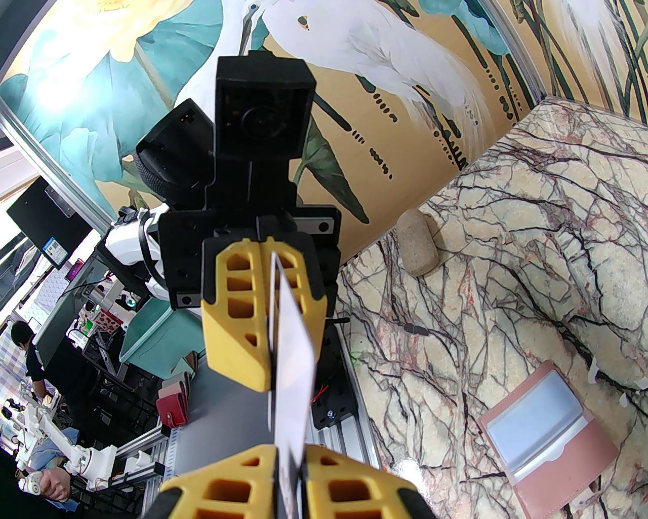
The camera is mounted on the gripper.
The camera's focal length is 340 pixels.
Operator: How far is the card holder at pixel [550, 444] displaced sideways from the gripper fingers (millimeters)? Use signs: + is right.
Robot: 242
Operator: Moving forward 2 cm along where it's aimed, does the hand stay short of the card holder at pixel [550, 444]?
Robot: Yes.
